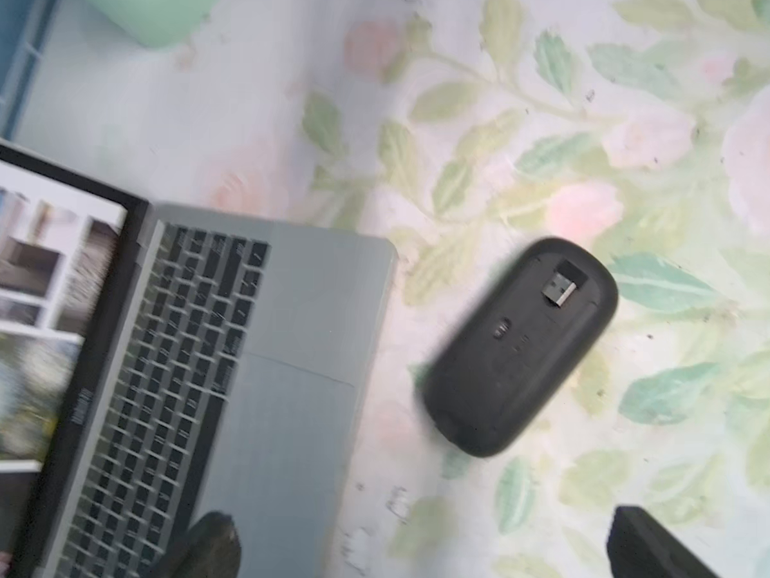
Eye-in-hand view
**Question:** how far in front of the tool tip is the black oval mouse, along the approach
**Answer:** 11.2 centimeters.

**Question:** Tell me the along-axis distance from the gripper's tips to the wireless mouse receiver.
**Answer:** Close to 12.3 centimeters.

**Question:** Is the gripper more to the left than the wireless mouse receiver is? (Y/N)
**Answer:** Y

